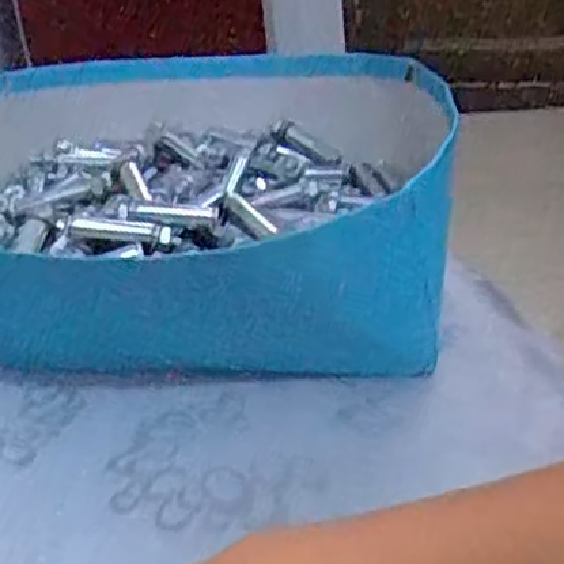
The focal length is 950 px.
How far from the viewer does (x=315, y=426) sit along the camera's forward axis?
17.08 inches

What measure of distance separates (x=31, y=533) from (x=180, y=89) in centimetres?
31.4

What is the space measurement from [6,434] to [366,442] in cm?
16.7

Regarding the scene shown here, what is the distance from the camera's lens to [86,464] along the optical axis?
426 millimetres

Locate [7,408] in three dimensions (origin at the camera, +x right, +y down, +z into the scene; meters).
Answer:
(-0.133, 0.061, 0.463)

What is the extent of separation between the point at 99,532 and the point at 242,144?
0.963 ft

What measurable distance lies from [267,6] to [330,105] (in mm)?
775

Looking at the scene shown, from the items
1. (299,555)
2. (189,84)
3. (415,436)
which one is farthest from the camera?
(189,84)

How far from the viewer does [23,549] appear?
15.09 inches

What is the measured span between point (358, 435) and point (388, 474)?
0.081 ft

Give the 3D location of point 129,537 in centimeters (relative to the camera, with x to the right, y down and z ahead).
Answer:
(-6.2, 10.3, 39.0)

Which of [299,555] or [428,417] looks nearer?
[299,555]

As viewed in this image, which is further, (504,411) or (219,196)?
(219,196)

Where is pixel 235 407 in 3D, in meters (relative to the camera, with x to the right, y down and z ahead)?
(-0.022, 0.058, 0.450)

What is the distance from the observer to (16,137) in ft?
1.95

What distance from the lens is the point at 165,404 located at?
45.4cm

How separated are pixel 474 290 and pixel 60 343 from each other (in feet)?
0.73

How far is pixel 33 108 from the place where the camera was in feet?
1.95

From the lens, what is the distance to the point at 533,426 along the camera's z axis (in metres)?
0.43

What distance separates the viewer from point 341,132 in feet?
1.98

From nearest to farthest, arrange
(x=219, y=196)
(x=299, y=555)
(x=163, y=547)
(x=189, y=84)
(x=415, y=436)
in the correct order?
(x=299, y=555), (x=163, y=547), (x=415, y=436), (x=219, y=196), (x=189, y=84)

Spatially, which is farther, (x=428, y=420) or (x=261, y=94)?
(x=261, y=94)

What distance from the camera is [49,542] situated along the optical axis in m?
0.39
